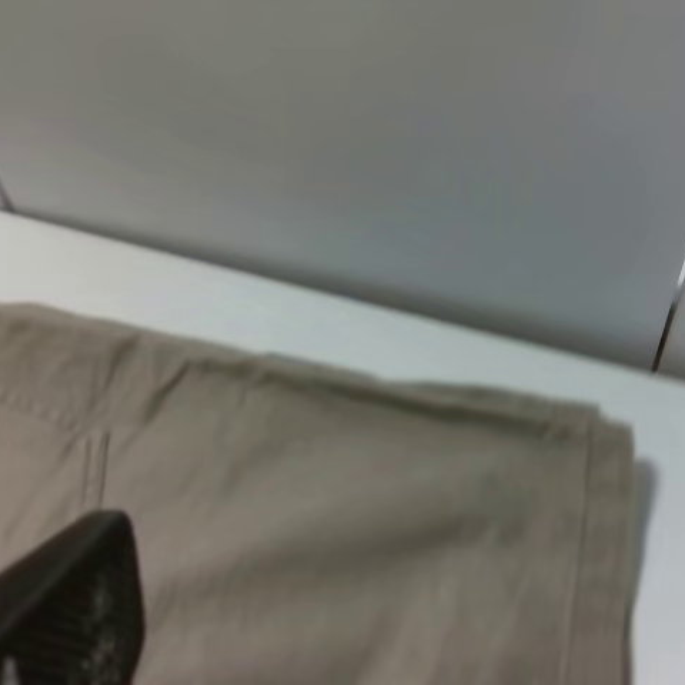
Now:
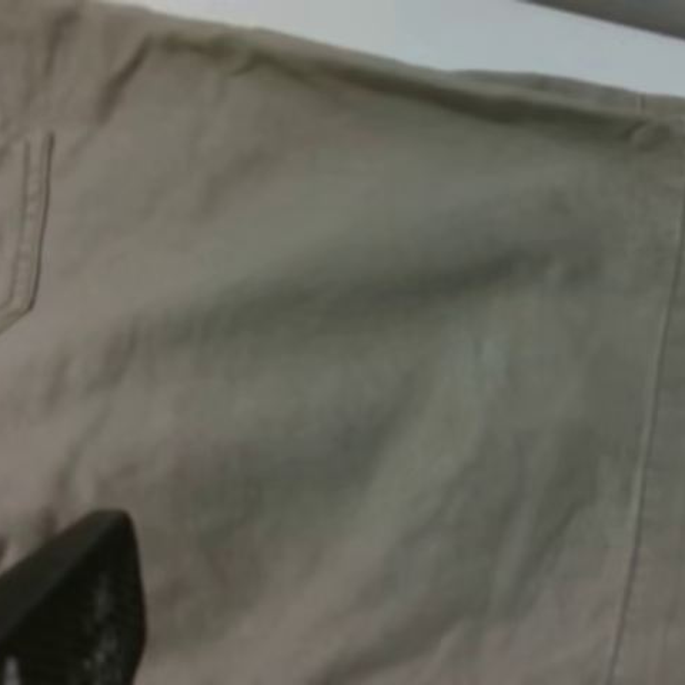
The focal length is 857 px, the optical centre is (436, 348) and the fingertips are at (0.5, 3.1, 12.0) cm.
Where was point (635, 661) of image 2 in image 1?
out of view
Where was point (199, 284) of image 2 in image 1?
[222, 547]
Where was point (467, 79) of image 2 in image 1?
[424, 391]
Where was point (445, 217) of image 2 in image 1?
[410, 492]
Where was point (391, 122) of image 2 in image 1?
[368, 422]
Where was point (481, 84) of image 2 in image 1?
[435, 396]
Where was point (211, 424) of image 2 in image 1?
[230, 660]
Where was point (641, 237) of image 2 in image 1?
[555, 507]
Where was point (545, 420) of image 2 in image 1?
[486, 650]
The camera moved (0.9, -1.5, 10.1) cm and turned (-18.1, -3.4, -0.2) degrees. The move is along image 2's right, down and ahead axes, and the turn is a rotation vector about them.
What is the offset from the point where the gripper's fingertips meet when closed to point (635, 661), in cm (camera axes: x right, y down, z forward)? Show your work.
In image 1: out of view, so can't triangulate
Depth by eye: about 23.5 cm
Right of the camera = (x - centre x) * depth / focal length = (635 - 436) * 23.5 / 857 = 5.5 cm
Down from the camera = (y - centre y) * depth / focal length = (661 - 348) * 23.5 / 857 = 8.6 cm
From the fingertips = (right, down, depth) - fingertips = (5.5, 8.6, 23.5) - (0.5, 3.1, 12.0) = (5.0, 5.5, 11.5) cm
If I closed now, would that point be between the fingertips? no
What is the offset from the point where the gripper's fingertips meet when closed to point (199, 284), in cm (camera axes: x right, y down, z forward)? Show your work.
In image 1: (222, 547)
Lens distortion: small
Corrected for the turn = (222, 547) rotated by (18.1, 3.4, 0.2) degrees = (280, 271)
Parallax in x = 280 - 199 = 81 px
Pixels from centre = 280 - 436 = -156 px
Depth = (focal length * move right - pixels from centre * move ahead) / parallax = (857 * 0.9 - (-156) * 10.1) / 81 = (771.3 - (-1575.6)) / 81 = 2346.9 / 81 = 29.0 cm
Right of the camera = (x - centre x) * depth / focal length = (199 - 436) * 29.0 / 857 = -8.0 cm
Down from the camera = (y - centre y) * depth / focal length = (284 - 348) * 29.0 / 857 = -2.2 cm
From the fingertips = (right, down, depth) - fingertips = (-8.0, -2.2, 29.0) - (0.5, 3.1, 12.0) = (-8.5, -5.3, 17.0) cm
If I closed now, would that point be between the fingertips? no
